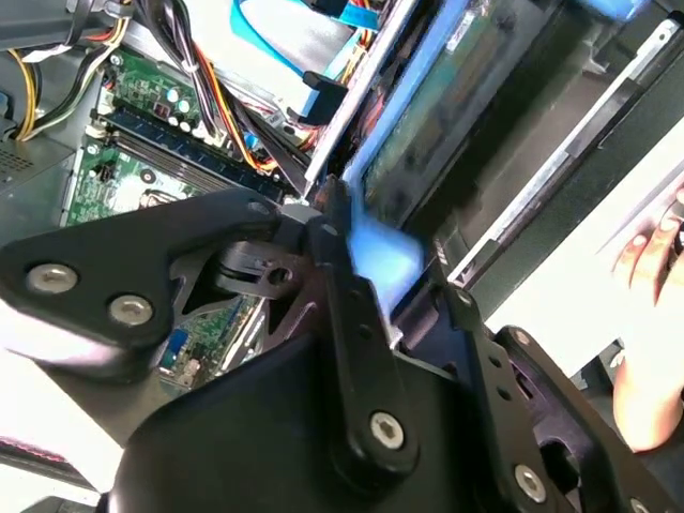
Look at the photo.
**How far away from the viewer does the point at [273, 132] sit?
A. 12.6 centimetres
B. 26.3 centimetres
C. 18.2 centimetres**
B

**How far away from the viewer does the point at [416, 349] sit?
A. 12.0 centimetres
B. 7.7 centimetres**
A

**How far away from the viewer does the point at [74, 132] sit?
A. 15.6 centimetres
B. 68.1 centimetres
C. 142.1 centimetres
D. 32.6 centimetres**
D

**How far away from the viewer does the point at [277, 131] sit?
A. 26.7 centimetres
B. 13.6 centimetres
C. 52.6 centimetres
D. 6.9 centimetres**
A

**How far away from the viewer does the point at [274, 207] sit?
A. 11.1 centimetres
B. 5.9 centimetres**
A

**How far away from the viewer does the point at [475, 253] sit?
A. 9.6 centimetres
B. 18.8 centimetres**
B

